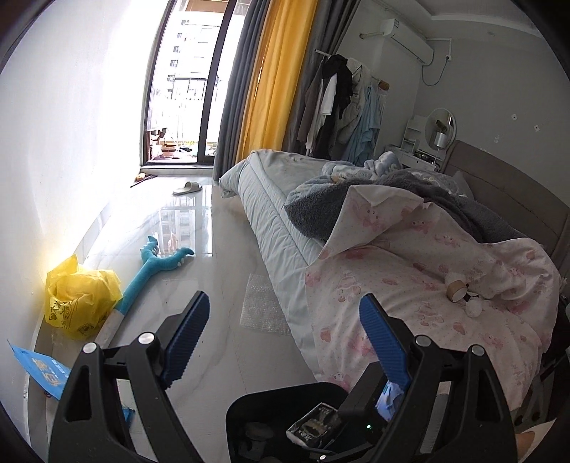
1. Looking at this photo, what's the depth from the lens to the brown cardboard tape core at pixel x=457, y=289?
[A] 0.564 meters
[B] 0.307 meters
B
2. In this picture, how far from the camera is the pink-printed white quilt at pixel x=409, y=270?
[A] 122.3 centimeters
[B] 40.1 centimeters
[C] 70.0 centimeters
B
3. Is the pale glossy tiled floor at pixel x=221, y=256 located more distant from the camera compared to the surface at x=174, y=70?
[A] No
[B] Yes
A
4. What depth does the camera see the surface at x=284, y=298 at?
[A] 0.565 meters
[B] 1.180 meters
A
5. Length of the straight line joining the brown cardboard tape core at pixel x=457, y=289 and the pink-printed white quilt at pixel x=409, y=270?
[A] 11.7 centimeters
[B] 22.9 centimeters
A
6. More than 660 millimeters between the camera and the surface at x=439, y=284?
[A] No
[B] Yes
A
